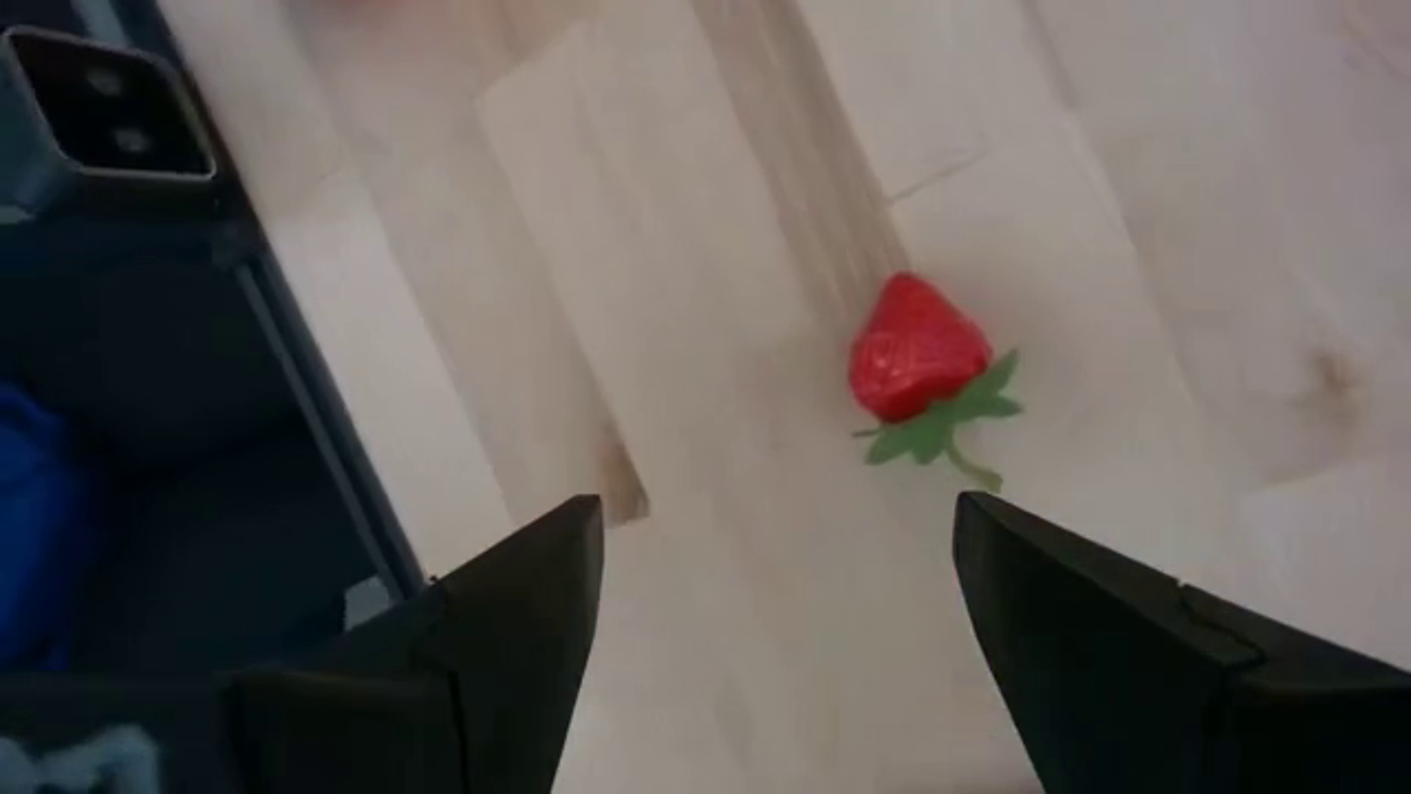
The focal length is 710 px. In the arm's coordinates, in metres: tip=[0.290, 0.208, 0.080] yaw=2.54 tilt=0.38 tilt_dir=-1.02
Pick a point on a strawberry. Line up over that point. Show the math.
Strawberry: at (929, 378)
Going straight down, the gripper lands at: (859, 408)
Offset right in the picture ≈ 0.018 m
Offset up in the picture ≈ 0.014 m
Picture right, in the arm's axes = (cos(yaw), sin(yaw)) = (cos(2.54), sin(2.54)) = (-0.824, 0.566)
Picture up, in the arm's axes = (-sin(yaw), cos(yaw)) = (-0.566, -0.824)
Move = offset right * picture right + offset up * picture up = 0.018 * (-0.824, 0.566) + 0.014 * (-0.566, -0.824) = (-0.023, -0.001) m
Goal = tip + move = (0.290, 0.208) + (-0.023, -0.001) = (0.267, 0.207) m
Distance to move = sqrt((-0.023)^2 + (-0.001)^2) = 0.023 m
Lined up before the move (within 0.02 m)? 0.023 >= 0.02, so no
